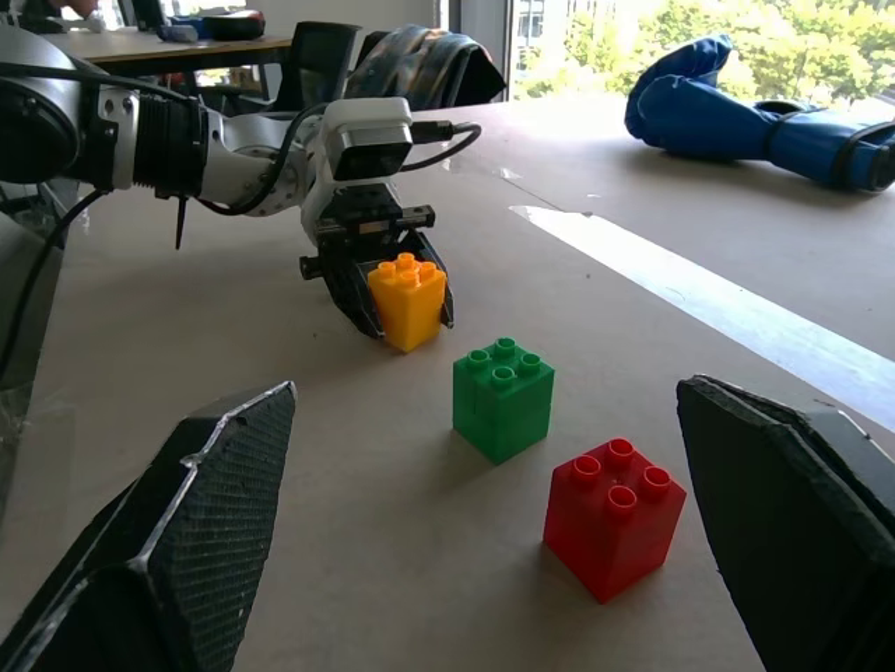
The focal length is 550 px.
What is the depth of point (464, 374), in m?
0.228
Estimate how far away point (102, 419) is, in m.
0.259
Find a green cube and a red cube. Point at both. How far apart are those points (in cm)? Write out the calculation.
Green cube: at (501, 381), depth ≈ 21.5 cm
Red cube: at (613, 510), depth ≈ 16.4 cm
Gap across the image ≈ 4.4 cm
Depth gap = 21.5 - 16.4 = 5.1 cm
Straight-line distance = sqrt(gap across the image^2 + depth gap^2) = sqrt(4.4^2 + 5.1^2) = 6.7 cm
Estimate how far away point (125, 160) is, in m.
0.316
